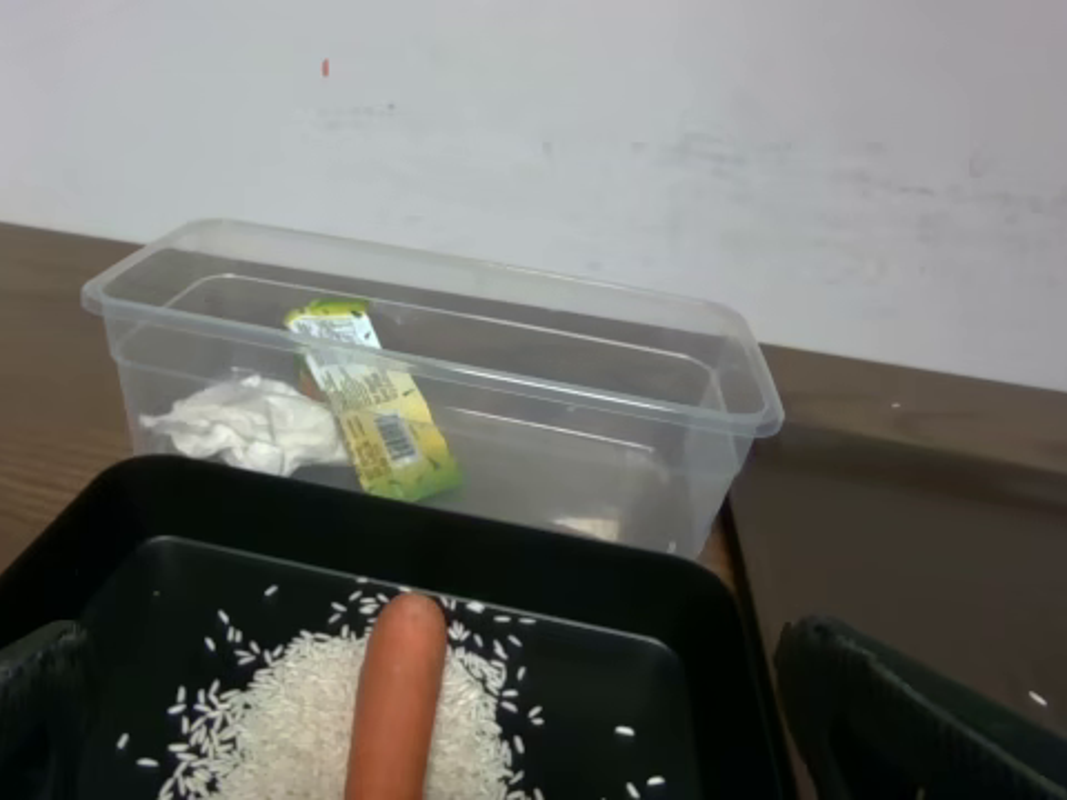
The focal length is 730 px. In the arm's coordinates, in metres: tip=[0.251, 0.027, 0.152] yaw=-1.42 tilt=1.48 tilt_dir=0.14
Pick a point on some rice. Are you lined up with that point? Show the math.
Rice: pixel (290, 712)
Spot straight below the gripper: below the picture
Error right in the picture ≈ -0.034 m
Error up in the picture ≈ 0.102 m
Picture right, in the arm's axes = (cos(yaw), sin(yaw)) = (cos(-1.42), sin(-1.42)) = (0.150, -0.989)
Picture up, in the arm's axes = (-sin(yaw), cos(yaw)) = (0.989, 0.150)
Move = error right × picture right + error up × picture up = -0.034 × (0.150, -0.989) + 0.102 × (0.989, 0.150) = (0.096, 0.049) m
Target = tip + move = (0.251, 0.027) + (0.096, 0.049) = (0.347, 0.076) m
Length of the move = √(0.096² + 0.049²) = 0.108 m
Lined up (within 0.02 m)? 0.108 ≥ 0.02, so no
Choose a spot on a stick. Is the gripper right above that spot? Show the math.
Stick: pixel (399, 701)
Spot straight below the gripper: below the picture
Error right in the picture ≈ 0.004 m
Error up in the picture ≈ 0.090 m
Picture right, in the arm's axes = (cos(yaw), sin(yaw)) = (cos(-1.42), sin(-1.42)) = (0.150, -0.989)
Picture up, in the arm's axes = (-sin(yaw), cos(yaw)) = (0.989, 0.150)
Move = error right × picture right + error up × picture up = 0.004 × (0.150, -0.989) + 0.090 × (0.989, 0.150) = (0.090, 0.010) m
Target = tip + move = (0.251, 0.027) + (0.090, 0.010) = (0.341, 0.037) m
Length of the move = √(0.090² + 0.010²) = 0.091 m
Lined up (within 0.02 m)? 0.091 ≥ 0.02, so no
